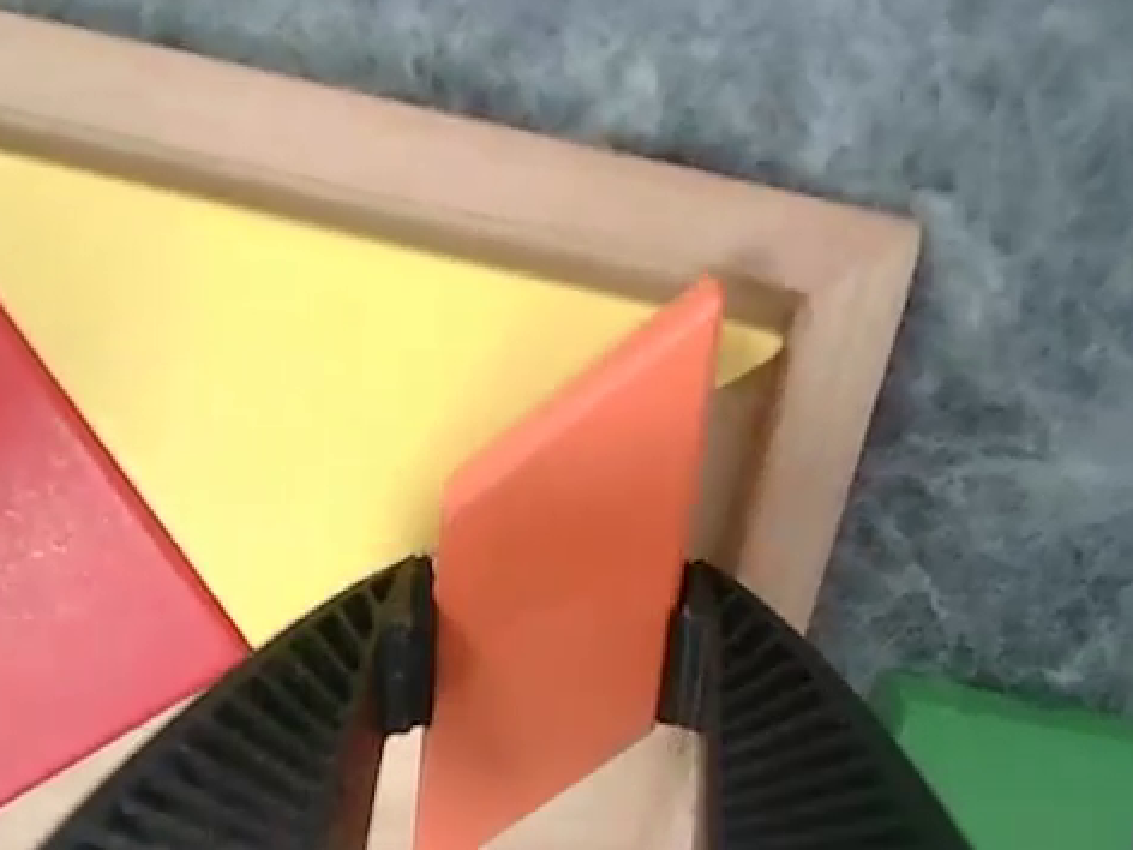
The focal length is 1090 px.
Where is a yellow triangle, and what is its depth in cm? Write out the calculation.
Location: (277, 358)
Edge pixels: (190, 558), (271, 215)
Span in pixels = sqrt((271 - 190)^2 + (558 - 215)^2) = 352 px
True span ≈ 4.2 cm
Distance from the camera = focal length * true span / span in pixels = 1090 * 4.2 / 352 = 13.0 cm
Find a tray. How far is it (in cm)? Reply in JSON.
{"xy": [841, 394], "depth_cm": 12.0}
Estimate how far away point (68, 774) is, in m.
0.14
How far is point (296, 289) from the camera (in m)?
0.12
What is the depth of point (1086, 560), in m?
0.13
